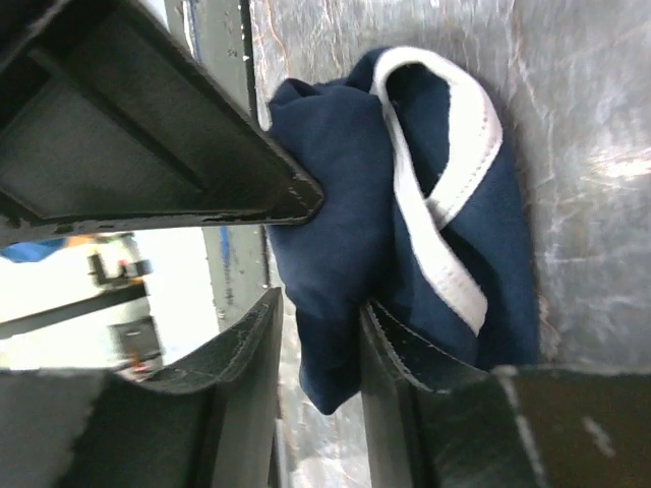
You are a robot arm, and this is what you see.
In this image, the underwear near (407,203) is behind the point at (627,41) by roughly 1.6 inches.
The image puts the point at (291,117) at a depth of 4.6 inches.
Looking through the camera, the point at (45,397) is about 1.3 inches away.
